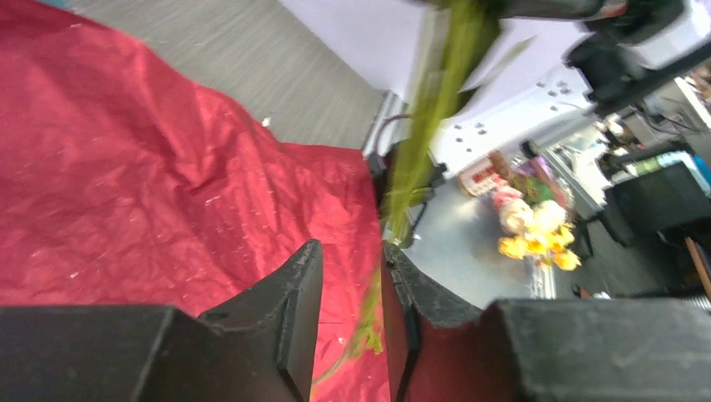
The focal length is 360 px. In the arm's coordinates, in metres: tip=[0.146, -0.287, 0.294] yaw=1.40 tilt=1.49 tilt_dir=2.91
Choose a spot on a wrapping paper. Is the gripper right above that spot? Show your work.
Wrapping paper: at (161, 204)
Going straight down, the gripper lands at: (180, 356)
Offset right in the image ≈ -0.057 m
Offset up in the image ≈ 0.141 m
Image right, in the arm's axes = (cos(yaw), sin(yaw)) = (cos(1.40), sin(1.40)) = (0.170, 0.985)
Image up, in the arm's axes = (-sin(yaw), cos(yaw)) = (-0.985, 0.170)
Move = offset right × image right + offset up × image up = -0.057 × (0.170, 0.985) + 0.141 × (-0.985, 0.170) = (-0.149, -0.032) m
Target = tip + move = (0.146, -0.287) + (-0.149, -0.032) = (-0.003, -0.319) m
Length of the move = √((-0.149)² + (-0.032)²) = 0.152 m
Lined up (within 0.02 m)? 0.152 ≥ 0.02, so no
